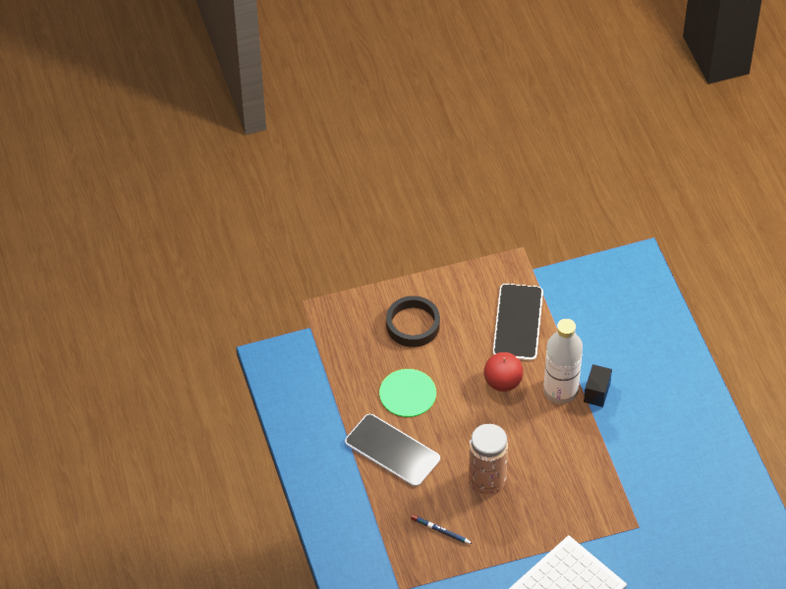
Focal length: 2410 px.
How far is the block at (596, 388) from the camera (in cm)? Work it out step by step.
True size ≈ 6.6 cm
Endpoints: (592, 403), (603, 367)
Size in pixels = √((603 − 592)² + (403 − 367)²) = 38 px
Depth = focal length × true size ÷ size in pixels = 2410 × 6.6 ÷ 38 = 418.6 cm
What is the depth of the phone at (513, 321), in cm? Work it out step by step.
True size ≈ 7.6 cm
Endpoints: (496, 319), (539, 324)
Size in pixels = √((539 − 496)² + (324 − 319)²) = 43 px
Depth = focal length × true size ÷ size in pixels = 2410 × 7.6 ÷ 43 = 426.0 cm
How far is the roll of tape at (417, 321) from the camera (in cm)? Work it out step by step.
True size ≈ 9.3 cm
Endpoints: (386, 321), (439, 321)
Size in pixels = 439 − 386 = 53 px
Depth = focal length × true size ÷ size in pixels = 2410 × 9.3 ÷ 53 = 422.9 cm
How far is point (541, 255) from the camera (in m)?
5.38
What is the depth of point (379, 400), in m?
4.16
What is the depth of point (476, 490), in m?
4.04
